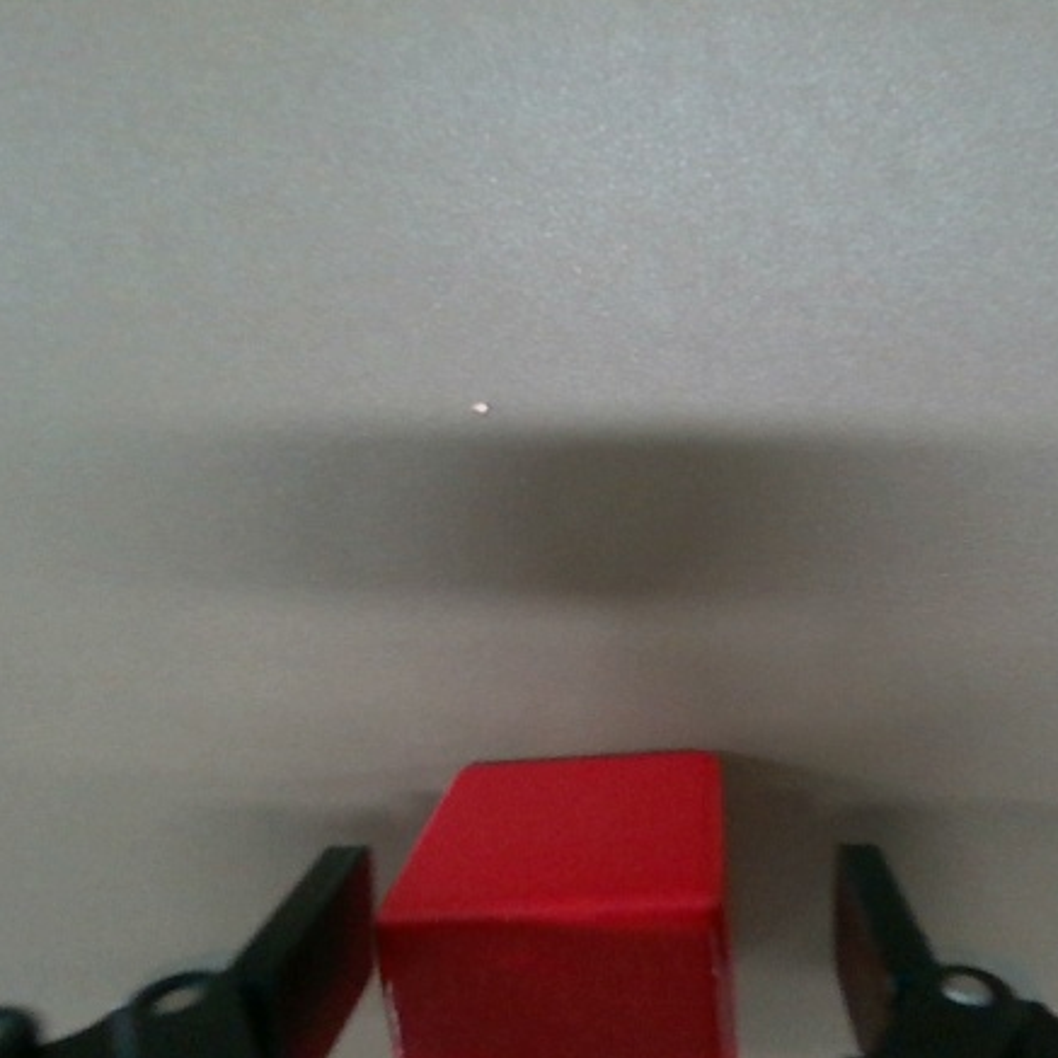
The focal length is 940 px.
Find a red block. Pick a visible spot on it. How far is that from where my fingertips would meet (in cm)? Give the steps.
Where the fingertips would meet: pixel (602, 880), depth: about 16.4 cm
Red block: pixel (558, 904), depth: about 13.2 cm
Forward = object depth - fingertip depth = 13.2 - 16.4 = -3.2 cm
Right of the fingertips: about -0.4 cm
Down from the fingertips: about -0.9 cm
Total distance = sqrt(forward^2 + right^2 + down^2) = sqrt((-3.2)^2 + (-0.4)^2 + (-0.9)^2) = 3.3 cm
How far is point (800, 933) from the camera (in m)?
0.180
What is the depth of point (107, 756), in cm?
17.6
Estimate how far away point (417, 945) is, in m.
0.130
